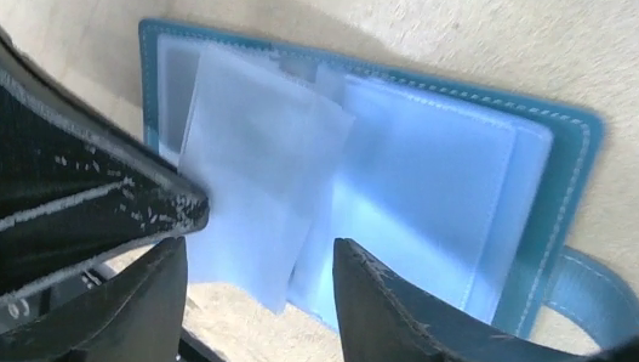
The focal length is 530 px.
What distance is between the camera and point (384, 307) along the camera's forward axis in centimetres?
9.3

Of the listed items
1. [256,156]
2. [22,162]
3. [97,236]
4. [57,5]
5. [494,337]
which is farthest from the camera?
[57,5]

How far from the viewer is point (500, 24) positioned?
14.6 cm

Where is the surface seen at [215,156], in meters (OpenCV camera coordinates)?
(-0.038, -0.009, 0.190)

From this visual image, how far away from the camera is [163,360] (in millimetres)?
111

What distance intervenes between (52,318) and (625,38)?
14.1 cm

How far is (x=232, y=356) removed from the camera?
25.2 centimetres

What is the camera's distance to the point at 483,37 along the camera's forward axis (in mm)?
149

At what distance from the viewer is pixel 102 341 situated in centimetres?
7.1

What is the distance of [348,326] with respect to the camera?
0.121m

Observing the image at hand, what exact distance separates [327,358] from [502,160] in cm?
11.9

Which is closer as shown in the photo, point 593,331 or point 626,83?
point 626,83

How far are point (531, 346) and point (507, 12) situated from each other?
0.314ft

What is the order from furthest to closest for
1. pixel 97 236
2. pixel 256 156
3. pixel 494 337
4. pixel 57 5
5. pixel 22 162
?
pixel 57 5 > pixel 256 156 > pixel 97 236 > pixel 22 162 > pixel 494 337

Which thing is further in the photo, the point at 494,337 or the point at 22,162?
the point at 22,162

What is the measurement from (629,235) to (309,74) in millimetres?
101

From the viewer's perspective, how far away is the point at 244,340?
24.3cm

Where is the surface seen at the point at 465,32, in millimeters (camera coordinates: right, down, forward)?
(40, -42, 151)

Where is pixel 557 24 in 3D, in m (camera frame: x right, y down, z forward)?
(0.061, -0.040, 0.140)

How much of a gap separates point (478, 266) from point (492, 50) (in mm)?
62

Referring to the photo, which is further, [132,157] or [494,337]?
[132,157]

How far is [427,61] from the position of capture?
0.518 feet

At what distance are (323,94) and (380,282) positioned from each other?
7.9cm
